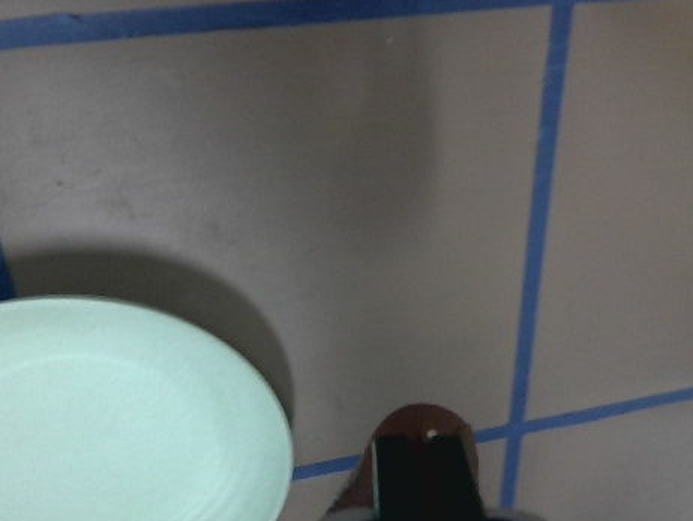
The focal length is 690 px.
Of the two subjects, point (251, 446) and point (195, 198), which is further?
point (251, 446)

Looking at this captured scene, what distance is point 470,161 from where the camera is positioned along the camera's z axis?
30.7cm

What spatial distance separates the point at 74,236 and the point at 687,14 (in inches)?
10.90

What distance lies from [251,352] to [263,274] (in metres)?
0.04

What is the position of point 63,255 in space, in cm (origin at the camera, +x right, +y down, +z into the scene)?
(-11.6, -0.2, 29.0)

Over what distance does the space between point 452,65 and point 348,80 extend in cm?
4.4

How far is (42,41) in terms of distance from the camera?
0.25 metres

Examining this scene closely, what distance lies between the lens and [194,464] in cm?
35.3

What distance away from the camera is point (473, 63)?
0.933 ft

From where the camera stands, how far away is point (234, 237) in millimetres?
302

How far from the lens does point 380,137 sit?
0.958 feet

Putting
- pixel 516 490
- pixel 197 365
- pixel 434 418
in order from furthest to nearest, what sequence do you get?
pixel 516 490 > pixel 197 365 > pixel 434 418

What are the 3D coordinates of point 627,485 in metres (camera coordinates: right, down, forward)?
(0.180, 0.144, 0.445)

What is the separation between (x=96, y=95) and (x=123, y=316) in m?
0.10

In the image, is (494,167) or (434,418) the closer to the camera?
(434,418)

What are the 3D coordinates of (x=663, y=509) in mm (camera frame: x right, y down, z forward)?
(212, 166, 465)

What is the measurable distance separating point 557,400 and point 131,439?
22.8 cm

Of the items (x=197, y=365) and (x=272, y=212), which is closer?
(x=272, y=212)

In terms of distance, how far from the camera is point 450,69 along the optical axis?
0.930 feet

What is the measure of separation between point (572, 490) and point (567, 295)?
15.0 cm

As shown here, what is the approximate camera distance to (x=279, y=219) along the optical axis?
30.2 centimetres

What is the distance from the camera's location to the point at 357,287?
328 millimetres

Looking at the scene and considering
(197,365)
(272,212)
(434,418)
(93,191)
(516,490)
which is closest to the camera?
(434,418)
